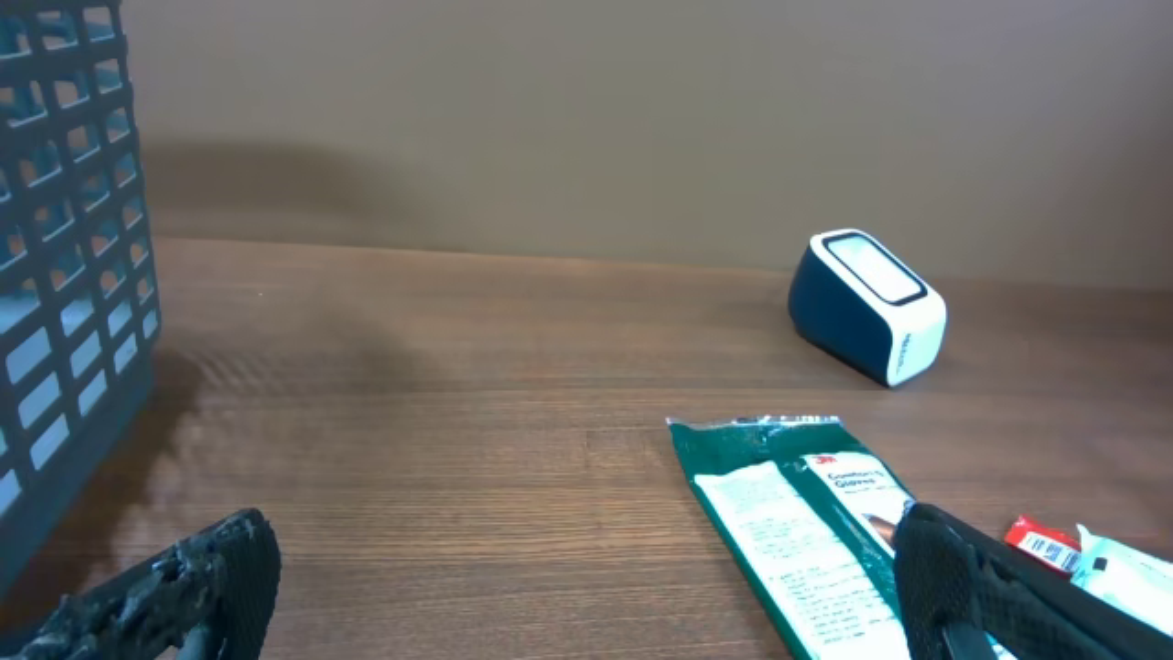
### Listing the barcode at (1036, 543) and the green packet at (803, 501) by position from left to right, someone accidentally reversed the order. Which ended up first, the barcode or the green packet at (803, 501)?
the barcode

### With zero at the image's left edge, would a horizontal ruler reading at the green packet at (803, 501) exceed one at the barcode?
no

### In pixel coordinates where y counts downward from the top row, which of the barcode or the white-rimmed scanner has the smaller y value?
the white-rimmed scanner

